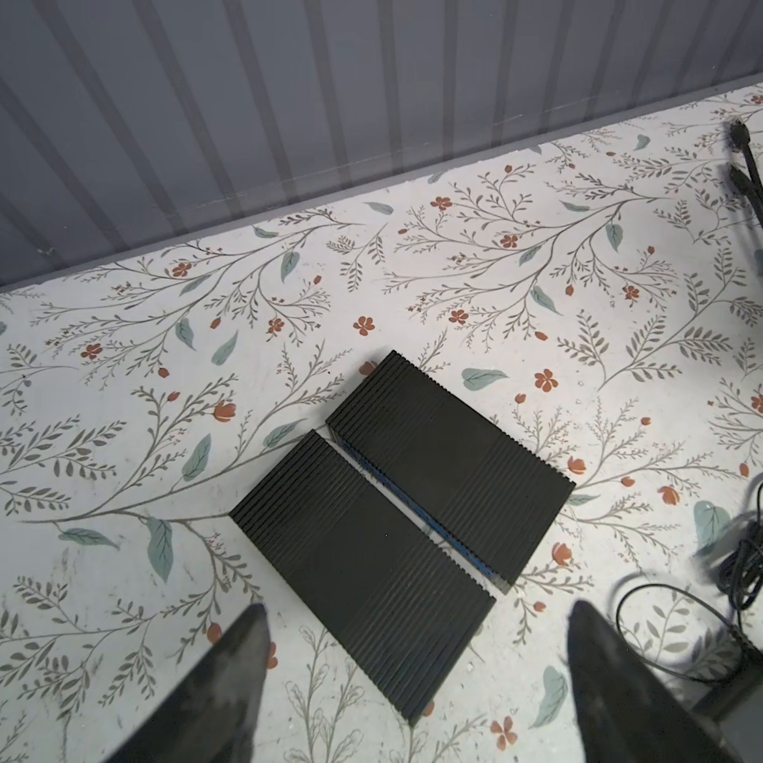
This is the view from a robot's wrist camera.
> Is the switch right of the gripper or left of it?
I'd say right.
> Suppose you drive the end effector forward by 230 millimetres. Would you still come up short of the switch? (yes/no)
no
